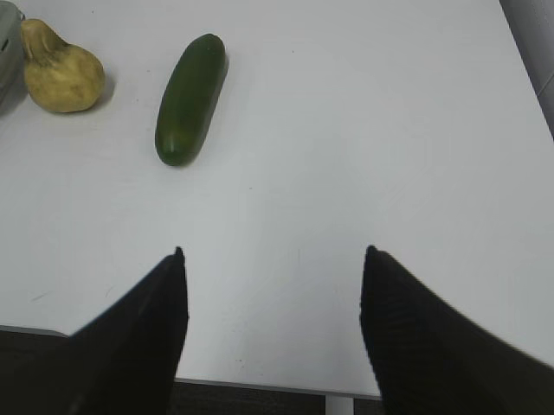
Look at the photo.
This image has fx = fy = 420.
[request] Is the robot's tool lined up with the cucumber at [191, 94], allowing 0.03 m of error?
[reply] nope
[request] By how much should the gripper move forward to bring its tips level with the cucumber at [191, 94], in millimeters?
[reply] 312 mm
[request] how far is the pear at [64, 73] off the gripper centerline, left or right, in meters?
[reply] left: 0.190 m
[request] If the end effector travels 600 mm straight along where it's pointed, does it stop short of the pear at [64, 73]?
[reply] nope
